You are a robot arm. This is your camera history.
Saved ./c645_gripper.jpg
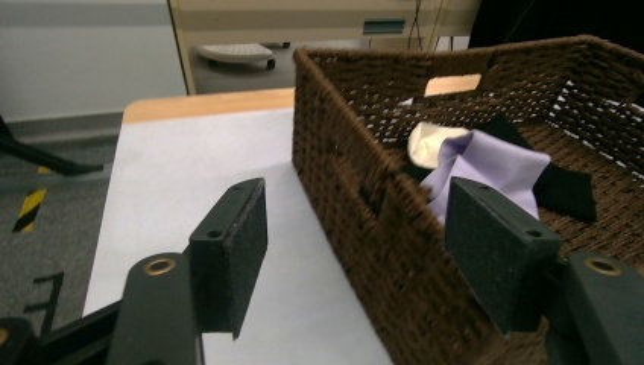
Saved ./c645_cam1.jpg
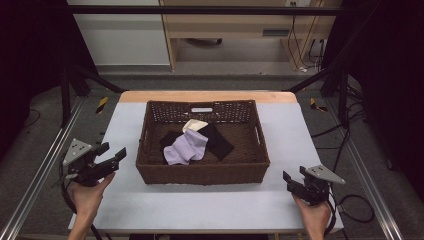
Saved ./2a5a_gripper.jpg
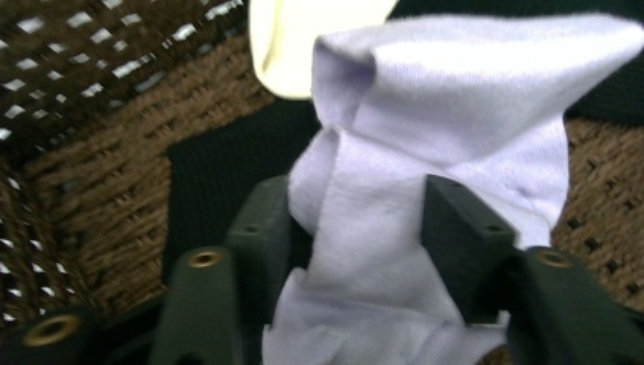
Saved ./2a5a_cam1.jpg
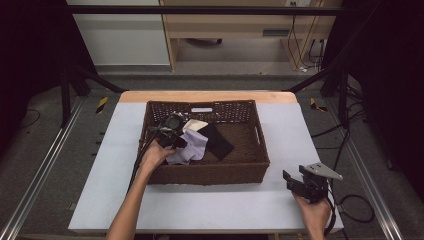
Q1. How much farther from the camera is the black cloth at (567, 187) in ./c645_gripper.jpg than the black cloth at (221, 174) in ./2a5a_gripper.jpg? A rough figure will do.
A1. 205 millimetres.

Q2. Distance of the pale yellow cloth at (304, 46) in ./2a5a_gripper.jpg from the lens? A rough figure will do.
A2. 142 millimetres.

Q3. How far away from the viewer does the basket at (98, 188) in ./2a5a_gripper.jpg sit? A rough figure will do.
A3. 153 millimetres.

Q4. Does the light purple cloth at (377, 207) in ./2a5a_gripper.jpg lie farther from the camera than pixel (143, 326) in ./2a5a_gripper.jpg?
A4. Yep.

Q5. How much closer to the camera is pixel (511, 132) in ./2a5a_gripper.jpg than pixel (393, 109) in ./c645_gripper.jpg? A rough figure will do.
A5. 265 millimetres.

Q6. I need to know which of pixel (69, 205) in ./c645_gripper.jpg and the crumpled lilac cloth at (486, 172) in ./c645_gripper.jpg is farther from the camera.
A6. Pixel (69, 205) in ./c645_gripper.jpg.

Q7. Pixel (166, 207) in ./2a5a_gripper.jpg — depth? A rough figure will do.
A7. 150 millimetres.

